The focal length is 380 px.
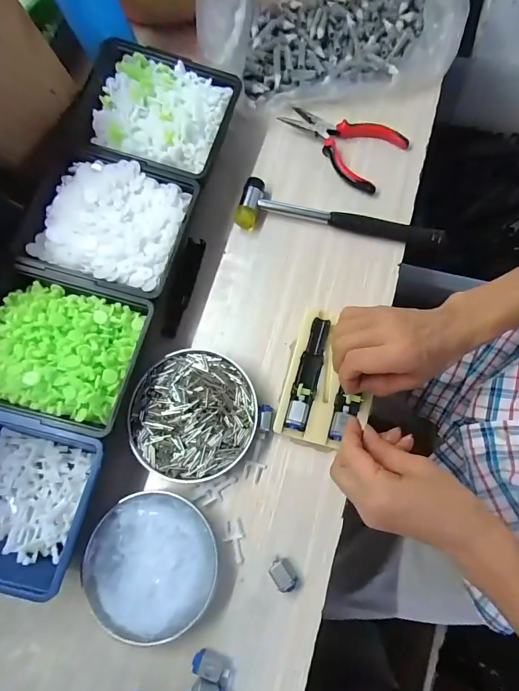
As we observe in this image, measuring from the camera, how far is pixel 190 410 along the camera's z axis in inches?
15.52

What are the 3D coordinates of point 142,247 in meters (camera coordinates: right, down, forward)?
(-0.119, -0.098, 0.420)

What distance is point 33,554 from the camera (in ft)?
1.250

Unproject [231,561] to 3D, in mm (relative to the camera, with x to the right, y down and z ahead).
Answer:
(-25, 216, 360)

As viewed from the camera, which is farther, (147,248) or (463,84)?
(463,84)

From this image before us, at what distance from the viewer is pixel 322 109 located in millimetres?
497

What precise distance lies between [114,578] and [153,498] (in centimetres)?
8.5

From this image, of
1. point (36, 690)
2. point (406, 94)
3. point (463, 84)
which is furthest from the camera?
point (463, 84)

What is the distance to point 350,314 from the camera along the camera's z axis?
1.166 feet

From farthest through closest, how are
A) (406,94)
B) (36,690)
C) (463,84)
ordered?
(463,84) > (406,94) > (36,690)

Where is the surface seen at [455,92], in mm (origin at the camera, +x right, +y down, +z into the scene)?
(325, -407, 623)

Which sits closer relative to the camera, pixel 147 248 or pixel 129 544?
pixel 129 544

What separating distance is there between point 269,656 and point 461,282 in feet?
1.586

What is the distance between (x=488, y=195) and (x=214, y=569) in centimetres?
68.9

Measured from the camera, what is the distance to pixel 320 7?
0.545 m

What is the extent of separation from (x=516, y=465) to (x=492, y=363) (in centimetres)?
13.5

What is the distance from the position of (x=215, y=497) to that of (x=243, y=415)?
0.089 meters

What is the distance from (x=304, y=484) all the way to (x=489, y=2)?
0.666 meters

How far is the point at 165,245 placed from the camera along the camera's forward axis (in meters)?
0.422

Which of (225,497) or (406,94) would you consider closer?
(225,497)

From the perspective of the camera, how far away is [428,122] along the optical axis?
46.9 cm

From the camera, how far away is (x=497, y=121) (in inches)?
24.61

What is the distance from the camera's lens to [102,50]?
48.6cm
